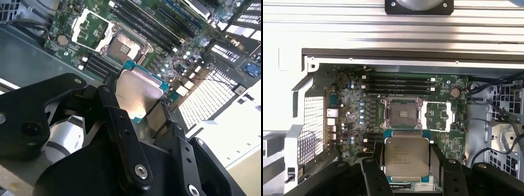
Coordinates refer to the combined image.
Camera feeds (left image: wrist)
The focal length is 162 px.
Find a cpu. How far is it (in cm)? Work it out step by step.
Position in the image: (137, 94)
Edge pixels: (119, 75), (154, 104)
Apparent size = sqrt((154 - 119)**2 + (104 - 75)**2) = 45 px
True size ~ 4.2 cm
Distance from the camera = focal length * true size / apparent size = 162 * 4.2 / 45 = 15.1 cm
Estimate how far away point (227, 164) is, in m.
0.56
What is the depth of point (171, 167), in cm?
8.0
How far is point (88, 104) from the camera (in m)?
0.10
